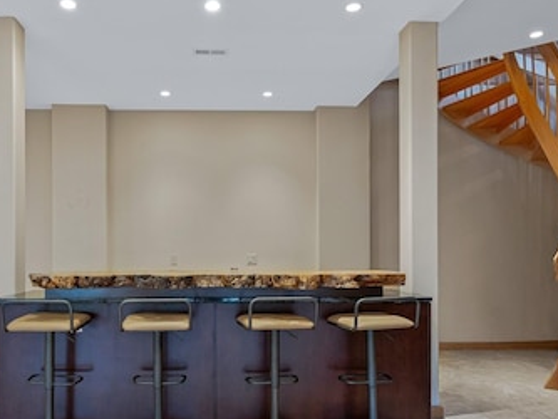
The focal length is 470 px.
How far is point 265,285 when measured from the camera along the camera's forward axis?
298cm

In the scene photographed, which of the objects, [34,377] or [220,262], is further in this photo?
[220,262]

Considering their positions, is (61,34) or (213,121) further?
(213,121)

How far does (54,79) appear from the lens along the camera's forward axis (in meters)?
4.62

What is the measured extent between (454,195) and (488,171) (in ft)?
1.67

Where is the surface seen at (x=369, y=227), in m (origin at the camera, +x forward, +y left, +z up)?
(5.87, -1.08, -0.23)

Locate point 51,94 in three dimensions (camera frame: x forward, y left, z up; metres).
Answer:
(5.08, 2.51, 1.25)

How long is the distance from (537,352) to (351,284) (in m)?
3.99

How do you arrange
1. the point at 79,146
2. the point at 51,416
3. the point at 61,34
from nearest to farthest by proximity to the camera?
the point at 51,416, the point at 61,34, the point at 79,146

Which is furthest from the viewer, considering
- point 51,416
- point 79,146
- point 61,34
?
point 79,146

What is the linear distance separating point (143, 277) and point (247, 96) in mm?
3040

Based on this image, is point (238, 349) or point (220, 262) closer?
point (238, 349)

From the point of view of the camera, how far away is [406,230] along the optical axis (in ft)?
12.0

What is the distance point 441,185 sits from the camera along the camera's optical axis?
6.08m

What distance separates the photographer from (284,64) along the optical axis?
4.51 metres

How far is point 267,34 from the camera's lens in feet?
12.7

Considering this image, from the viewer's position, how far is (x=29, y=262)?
5.48 metres

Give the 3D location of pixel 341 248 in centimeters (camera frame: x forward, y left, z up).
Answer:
(576, -73, -49)

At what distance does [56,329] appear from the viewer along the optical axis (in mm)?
2676

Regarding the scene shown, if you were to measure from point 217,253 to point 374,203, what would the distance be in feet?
6.75

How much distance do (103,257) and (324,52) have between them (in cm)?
322

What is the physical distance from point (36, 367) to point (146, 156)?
128 inches

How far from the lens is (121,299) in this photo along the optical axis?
307 cm
